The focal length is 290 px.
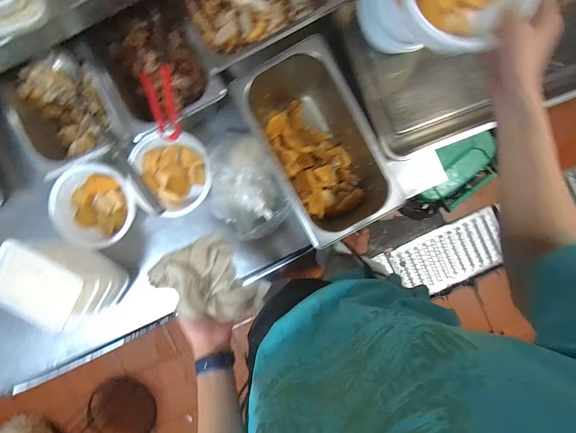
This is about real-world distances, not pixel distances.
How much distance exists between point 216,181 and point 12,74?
0.391 metres

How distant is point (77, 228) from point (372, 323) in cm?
63.6

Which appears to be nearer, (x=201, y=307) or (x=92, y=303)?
(x=201, y=307)

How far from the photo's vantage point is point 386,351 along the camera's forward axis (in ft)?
0.965

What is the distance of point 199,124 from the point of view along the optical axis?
58.8 cm

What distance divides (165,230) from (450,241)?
4.525ft

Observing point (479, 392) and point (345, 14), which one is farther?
point (345, 14)

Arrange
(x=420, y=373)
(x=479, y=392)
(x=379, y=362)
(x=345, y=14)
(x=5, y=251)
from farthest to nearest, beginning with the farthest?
(x=345, y=14) → (x=5, y=251) → (x=379, y=362) → (x=420, y=373) → (x=479, y=392)

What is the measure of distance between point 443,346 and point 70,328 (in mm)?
620

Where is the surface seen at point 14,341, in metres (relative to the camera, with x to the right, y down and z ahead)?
(-0.653, 0.298, 0.682)

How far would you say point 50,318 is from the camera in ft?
1.722

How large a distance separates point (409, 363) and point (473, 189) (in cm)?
86.5

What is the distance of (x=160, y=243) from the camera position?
676 millimetres

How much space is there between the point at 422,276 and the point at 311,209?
3.825 feet

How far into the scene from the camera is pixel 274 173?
1.627ft

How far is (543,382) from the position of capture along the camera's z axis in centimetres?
19.7

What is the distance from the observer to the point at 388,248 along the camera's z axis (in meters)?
1.429

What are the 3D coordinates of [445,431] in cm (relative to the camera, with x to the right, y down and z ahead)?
(10.7, 14.5, 19.4)

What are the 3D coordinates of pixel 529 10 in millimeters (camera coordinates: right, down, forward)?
(304, -259, 360)

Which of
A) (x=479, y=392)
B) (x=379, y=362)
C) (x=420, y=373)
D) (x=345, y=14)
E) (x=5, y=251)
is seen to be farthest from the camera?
(x=345, y=14)

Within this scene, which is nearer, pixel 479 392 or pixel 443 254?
pixel 479 392

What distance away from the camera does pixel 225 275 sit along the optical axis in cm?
45.9

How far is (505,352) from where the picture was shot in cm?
23.4
